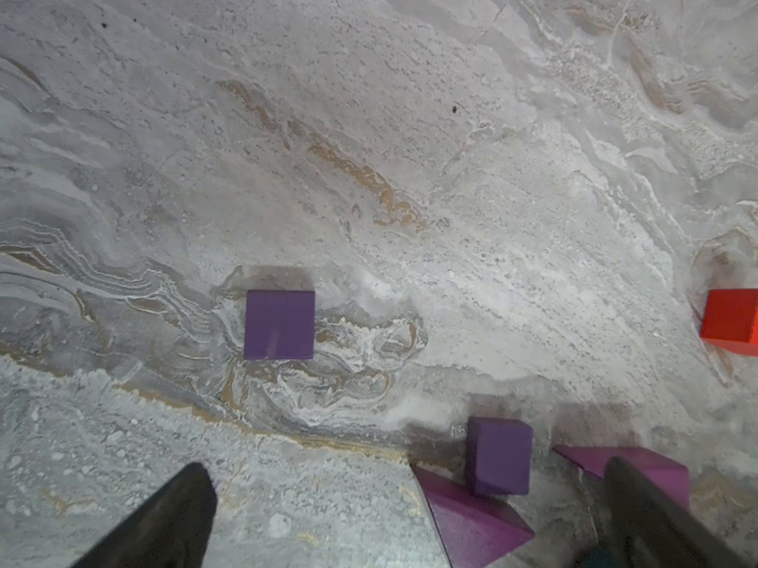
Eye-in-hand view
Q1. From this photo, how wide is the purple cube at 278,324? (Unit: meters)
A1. 0.030m

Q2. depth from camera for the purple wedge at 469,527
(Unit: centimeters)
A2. 16.9cm

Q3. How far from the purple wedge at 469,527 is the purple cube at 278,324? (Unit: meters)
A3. 0.117m

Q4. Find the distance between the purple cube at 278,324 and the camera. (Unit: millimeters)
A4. 177mm

